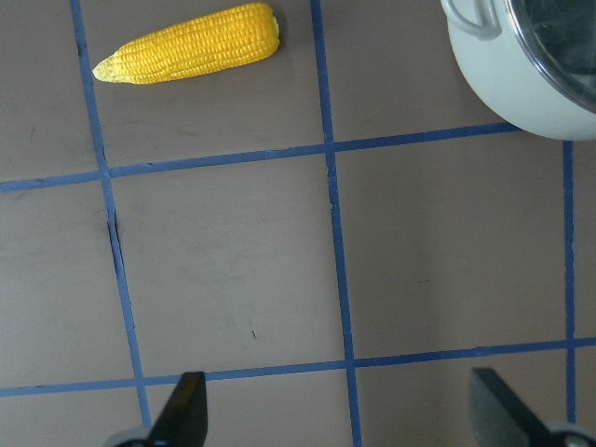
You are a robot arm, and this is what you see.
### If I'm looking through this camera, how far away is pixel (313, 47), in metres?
Relative to the camera, pixel (313, 47) sits at a depth of 0.432 metres.

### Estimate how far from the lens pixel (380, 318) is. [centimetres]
The depth of pixel (380, 318) is 47.1 centimetres.

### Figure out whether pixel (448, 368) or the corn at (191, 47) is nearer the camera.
Between the corn at (191, 47) and pixel (448, 368), the one that comes first in depth is the corn at (191, 47).

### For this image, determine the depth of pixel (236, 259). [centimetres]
From where the picture was taken, pixel (236, 259) is about 46.7 centimetres away.

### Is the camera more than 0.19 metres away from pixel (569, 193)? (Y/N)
Y

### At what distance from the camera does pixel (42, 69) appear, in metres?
Pixel (42, 69) sits 0.446 metres from the camera.

